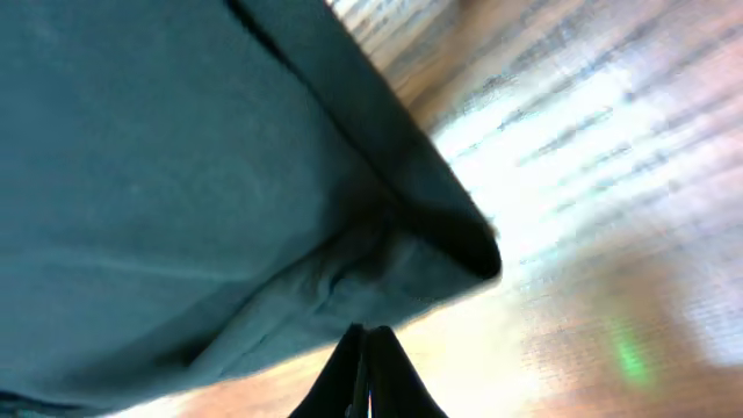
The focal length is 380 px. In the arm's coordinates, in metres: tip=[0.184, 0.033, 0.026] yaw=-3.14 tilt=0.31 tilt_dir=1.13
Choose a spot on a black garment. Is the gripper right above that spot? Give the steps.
Black garment: at (238, 215)
Where the gripper would land: (380, 264)
Error right in the image ≈ -0.045 m
Error up in the image ≈ 0.010 m
Image right, in the arm's axes = (cos(yaw), sin(yaw)) = (cos(-3.14), sin(-3.14)) = (-1.000, -0.002)
Image up, in the arm's axes = (-sin(yaw), cos(yaw)) = (0.002, -1.000)
Move = error right × image right + error up × image up = -0.045 × (-1.000, -0.002) + 0.010 × (0.002, -1.000) = (0.045, -0.010) m
Target = tip + move = (0.184, 0.033) + (0.045, -0.010) = (0.229, 0.023) m
Length of the move = √(0.045² + (-0.010)²) = 0.046 m
Lined up (within 0.02 m)? 0.046 ≥ 0.02, so no
